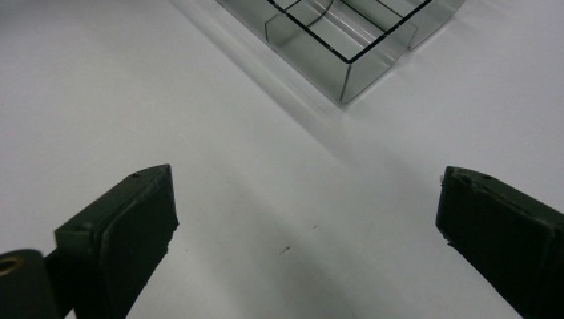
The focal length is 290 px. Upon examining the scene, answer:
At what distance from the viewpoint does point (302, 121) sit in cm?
17.1

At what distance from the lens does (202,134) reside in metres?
0.17

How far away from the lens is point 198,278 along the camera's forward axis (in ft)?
0.46

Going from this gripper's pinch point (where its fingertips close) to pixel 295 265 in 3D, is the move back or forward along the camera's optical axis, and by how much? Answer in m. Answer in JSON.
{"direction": "forward", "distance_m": 0.029}

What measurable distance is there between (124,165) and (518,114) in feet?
0.76

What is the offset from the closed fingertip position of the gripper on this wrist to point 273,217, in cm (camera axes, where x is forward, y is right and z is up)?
(3.8, -1.3, -2.4)

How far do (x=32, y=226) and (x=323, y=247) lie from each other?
0.15 metres

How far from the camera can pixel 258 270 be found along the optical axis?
0.463 feet

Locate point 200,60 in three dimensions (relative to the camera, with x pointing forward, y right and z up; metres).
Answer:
(0.190, -0.053, 0.065)

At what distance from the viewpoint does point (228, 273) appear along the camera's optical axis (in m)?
0.14

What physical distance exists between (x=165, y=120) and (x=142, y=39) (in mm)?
69

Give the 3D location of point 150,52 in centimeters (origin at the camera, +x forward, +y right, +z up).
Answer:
(19.4, -8.8, 7.2)

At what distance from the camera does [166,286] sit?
5.50 inches

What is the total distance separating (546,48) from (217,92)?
0.21 metres

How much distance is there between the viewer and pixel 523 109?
17.0 centimetres

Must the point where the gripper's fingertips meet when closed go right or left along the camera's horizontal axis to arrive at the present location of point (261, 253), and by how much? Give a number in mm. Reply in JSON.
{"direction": "left", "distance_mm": 19}

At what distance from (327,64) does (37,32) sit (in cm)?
20.9

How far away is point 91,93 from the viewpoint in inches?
7.21

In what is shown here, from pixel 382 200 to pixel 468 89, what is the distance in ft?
0.30

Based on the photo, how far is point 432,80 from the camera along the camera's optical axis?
17.9cm

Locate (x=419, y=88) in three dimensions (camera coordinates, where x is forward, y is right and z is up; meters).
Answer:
(0.177, 0.085, 0.043)

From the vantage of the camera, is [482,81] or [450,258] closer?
[450,258]

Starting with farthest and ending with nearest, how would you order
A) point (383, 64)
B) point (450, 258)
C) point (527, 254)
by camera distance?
point (383, 64) → point (450, 258) → point (527, 254)

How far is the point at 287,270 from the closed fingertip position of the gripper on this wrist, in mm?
56

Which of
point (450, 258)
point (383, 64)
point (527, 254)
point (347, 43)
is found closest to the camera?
point (527, 254)

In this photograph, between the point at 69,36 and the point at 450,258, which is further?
the point at 69,36

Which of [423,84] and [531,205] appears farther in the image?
[423,84]
